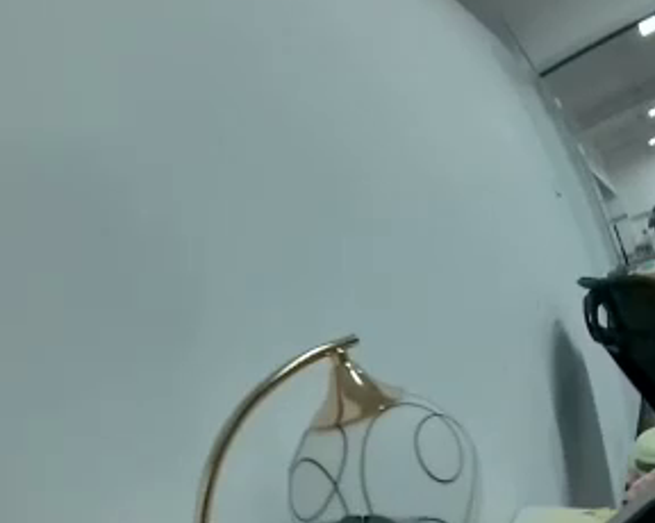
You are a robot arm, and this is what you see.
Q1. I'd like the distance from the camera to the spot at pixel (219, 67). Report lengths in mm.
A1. 413 millimetres.

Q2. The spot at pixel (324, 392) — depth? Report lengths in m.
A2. 0.326 metres.

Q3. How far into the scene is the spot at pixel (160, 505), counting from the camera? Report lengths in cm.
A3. 20.2 centimetres.

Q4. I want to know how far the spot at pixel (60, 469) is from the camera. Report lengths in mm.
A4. 177 millimetres.

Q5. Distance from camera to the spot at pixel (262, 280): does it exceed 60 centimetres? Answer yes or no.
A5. No.

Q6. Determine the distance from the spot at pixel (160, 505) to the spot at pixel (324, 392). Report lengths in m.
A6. 0.183 metres.

